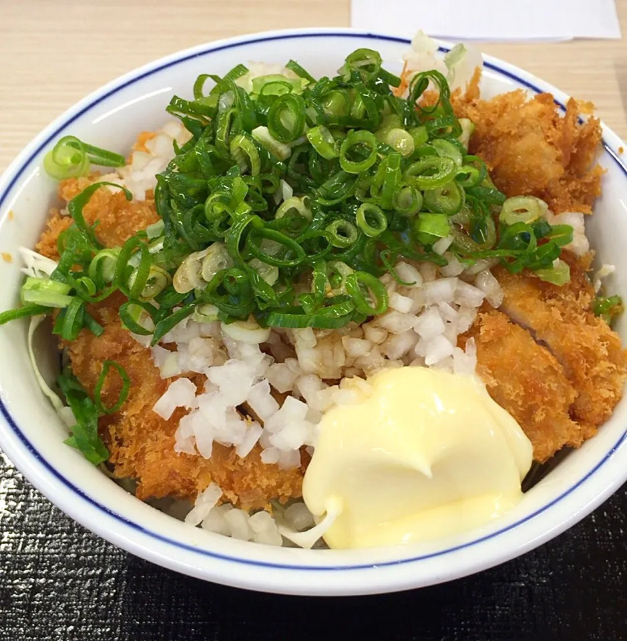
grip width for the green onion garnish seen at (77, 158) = 1.1 cm
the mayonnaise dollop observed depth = 22.3 cm
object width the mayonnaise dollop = 5.4 cm
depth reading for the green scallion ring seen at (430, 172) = 24.7 cm
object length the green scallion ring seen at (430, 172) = 1.4 cm
